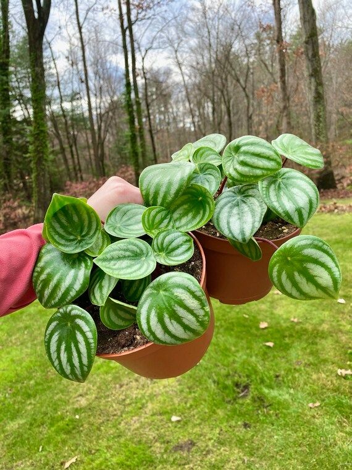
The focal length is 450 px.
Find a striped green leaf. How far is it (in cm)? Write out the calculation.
Pixel: (71, 342)
Edges: (68, 305), (74, 381)
Apparent span = √((74 − 68)² + (381 − 305)²) = 76 px
Real span ≈ 7.7 cm
Distance = focal length × real span / apparent span = 450 × 7.7 / 76 = 45.6 cm
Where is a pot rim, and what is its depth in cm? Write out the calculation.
Pixel: (151, 343)
Edges: (120, 357), (204, 255)
Apparent span = √((204 − 120)² + (357 − 255)²) = 132 px
Real span ≈ 14.2 cm
Distance = focal length × real span / apparent span = 450 × 14.2 / 132 = 48.4 cm
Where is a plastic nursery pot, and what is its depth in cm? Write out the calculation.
Pixel: (168, 355)
Edges: (138, 375), (211, 307)
Apparent span = √((211 − 138)² + (375 − 307)²) = 100 px
Real span ≈ 11.7 cm
Distance = focal length × real span / apparent span = 450 × 11.7 / 100 = 52.6 cm
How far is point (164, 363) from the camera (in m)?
0.528
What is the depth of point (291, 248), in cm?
44.2
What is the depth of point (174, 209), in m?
0.508
